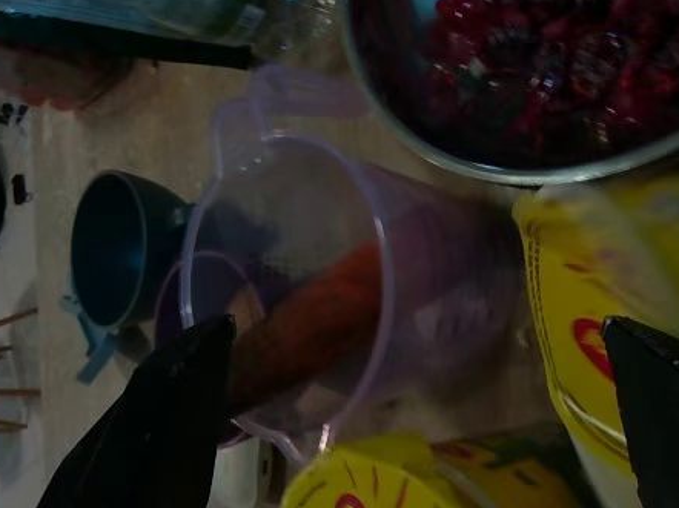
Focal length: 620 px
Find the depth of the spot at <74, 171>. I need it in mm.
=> 673
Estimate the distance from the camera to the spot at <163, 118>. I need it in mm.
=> 523
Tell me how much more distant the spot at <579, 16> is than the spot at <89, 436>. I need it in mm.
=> 131
